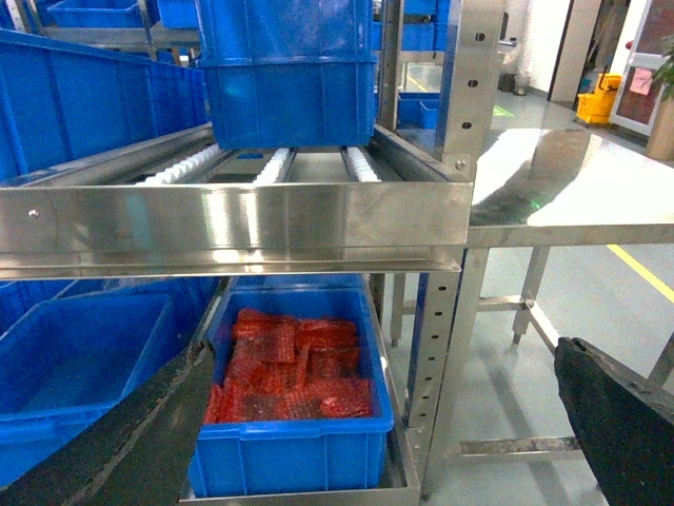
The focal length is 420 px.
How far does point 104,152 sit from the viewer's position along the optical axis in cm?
66.9

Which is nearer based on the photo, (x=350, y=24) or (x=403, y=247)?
(x=403, y=247)

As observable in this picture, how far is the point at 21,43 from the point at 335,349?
75.9cm

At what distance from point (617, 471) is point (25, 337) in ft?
3.770

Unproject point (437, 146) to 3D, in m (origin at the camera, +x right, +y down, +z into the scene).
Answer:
(0.122, -0.152, 0.551)

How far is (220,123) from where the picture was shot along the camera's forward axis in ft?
2.795

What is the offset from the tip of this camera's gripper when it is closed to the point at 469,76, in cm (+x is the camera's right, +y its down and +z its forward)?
(13.7, -24.0, 39.1)

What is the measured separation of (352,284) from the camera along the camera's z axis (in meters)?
1.118

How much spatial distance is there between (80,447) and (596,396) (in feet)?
0.312

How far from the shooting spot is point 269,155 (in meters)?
0.878

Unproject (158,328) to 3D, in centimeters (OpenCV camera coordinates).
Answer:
(-40.3, 14.4, 91.9)

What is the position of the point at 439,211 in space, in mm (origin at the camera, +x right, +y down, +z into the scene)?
(99, -53, 437)

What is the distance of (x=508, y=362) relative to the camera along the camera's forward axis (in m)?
1.496

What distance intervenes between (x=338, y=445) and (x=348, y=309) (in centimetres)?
43.4

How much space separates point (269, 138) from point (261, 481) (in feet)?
2.096

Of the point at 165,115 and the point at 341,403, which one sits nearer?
the point at 341,403

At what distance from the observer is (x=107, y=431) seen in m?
0.068

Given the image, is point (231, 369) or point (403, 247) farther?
point (231, 369)

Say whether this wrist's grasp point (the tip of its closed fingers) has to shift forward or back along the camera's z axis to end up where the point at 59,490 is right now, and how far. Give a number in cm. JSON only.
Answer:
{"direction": "back", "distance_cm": 4.4}

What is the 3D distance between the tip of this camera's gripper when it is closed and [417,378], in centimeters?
69.5

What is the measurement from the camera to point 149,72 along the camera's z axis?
84.1cm

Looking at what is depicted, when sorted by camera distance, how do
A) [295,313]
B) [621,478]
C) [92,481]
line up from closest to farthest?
[92,481] → [621,478] → [295,313]

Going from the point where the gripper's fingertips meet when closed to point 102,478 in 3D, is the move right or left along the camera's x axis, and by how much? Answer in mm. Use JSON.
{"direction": "left", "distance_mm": 43}

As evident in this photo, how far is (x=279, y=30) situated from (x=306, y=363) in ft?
2.196

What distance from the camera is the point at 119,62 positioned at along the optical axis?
0.712 metres

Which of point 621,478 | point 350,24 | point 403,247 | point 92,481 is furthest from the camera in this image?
point 350,24

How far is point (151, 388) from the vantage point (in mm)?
78
